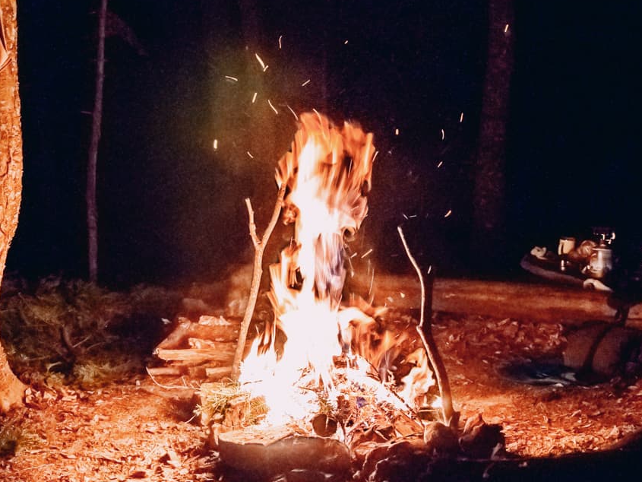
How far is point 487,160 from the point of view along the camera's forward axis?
12282 mm

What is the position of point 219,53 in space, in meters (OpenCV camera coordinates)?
(-1.60, -2.96, 13.95)

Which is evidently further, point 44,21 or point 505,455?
point 44,21

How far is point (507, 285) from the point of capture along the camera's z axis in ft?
33.4

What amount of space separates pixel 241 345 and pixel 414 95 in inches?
295

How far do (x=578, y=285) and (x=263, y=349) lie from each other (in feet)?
12.6

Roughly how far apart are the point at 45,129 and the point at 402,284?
677 cm

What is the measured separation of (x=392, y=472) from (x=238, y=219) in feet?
27.4

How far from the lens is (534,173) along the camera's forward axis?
14370 mm

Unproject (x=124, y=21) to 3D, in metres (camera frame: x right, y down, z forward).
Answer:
(-2.74, -3.05, 12.18)

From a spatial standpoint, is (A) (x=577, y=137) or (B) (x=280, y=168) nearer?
(B) (x=280, y=168)

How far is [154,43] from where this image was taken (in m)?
14.1

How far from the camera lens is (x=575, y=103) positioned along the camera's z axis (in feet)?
46.8

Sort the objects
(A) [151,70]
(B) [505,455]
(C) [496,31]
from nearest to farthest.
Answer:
1. (B) [505,455]
2. (C) [496,31]
3. (A) [151,70]

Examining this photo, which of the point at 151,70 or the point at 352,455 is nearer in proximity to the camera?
the point at 352,455

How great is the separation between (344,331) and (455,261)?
6419 millimetres

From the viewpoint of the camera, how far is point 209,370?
836cm

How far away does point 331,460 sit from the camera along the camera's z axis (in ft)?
20.4

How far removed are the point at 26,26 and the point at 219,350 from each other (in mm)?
7631

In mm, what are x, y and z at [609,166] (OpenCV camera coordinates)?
(4465, -1168, 14253)

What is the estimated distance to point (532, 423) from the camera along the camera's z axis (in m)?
7.48

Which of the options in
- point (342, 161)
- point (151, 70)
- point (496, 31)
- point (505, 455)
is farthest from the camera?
point (151, 70)

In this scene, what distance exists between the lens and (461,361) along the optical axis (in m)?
9.24
